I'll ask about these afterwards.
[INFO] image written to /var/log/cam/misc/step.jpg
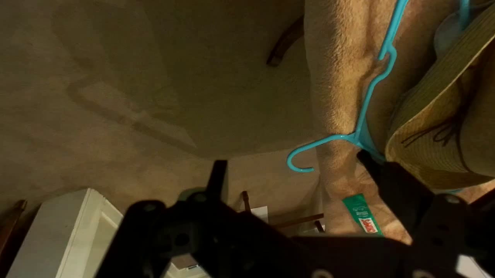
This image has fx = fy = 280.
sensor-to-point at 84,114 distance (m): 1.14
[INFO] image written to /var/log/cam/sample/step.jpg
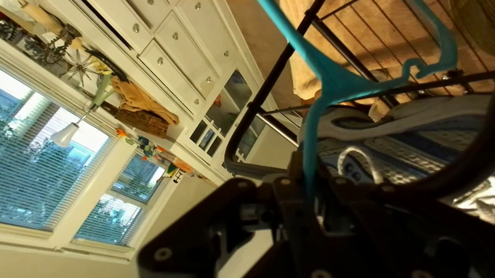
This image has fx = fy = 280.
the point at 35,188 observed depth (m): 1.83
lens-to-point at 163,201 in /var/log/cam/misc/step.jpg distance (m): 1.53
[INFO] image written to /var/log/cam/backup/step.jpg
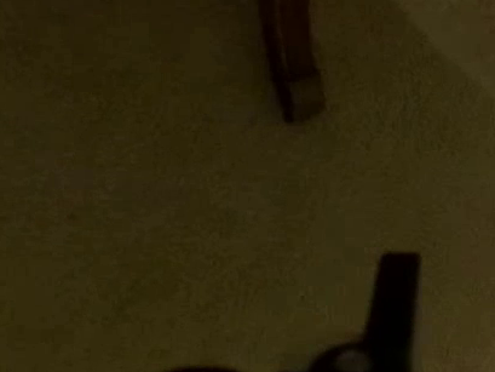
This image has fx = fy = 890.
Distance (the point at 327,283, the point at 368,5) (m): 0.31
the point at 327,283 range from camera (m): 1.01
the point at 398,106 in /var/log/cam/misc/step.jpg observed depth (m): 0.33
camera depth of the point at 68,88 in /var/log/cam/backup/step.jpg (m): 0.87
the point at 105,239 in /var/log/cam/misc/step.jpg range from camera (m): 1.43
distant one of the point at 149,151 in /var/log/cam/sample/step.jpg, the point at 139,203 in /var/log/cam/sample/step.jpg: point at 139,203 in /var/log/cam/sample/step.jpg
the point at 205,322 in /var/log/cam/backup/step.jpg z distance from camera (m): 0.97
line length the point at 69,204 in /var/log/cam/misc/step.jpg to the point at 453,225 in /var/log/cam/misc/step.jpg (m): 1.61
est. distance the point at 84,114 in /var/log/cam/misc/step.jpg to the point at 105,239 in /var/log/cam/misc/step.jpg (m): 0.67
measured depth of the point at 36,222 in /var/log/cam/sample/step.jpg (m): 1.90
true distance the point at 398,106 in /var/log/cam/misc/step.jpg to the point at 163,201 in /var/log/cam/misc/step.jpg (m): 1.41
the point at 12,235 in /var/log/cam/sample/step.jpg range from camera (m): 1.75
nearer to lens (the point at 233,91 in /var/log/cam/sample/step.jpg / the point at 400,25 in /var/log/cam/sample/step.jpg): point at 400,25 in /var/log/cam/sample/step.jpg
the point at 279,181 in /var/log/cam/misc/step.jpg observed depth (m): 1.55
